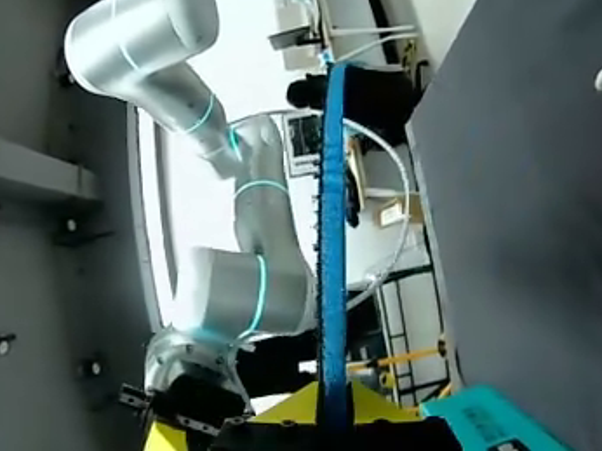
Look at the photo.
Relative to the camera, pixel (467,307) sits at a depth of 0.75 m.
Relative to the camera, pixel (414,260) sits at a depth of 3.26 m.
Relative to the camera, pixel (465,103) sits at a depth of 0.58 m.
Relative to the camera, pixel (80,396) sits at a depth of 2.52 m.
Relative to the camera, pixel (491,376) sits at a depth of 0.64 m.
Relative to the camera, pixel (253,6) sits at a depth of 3.48 m.
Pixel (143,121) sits 3.16 m from the camera.
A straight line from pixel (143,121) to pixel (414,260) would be 2.86 m long.
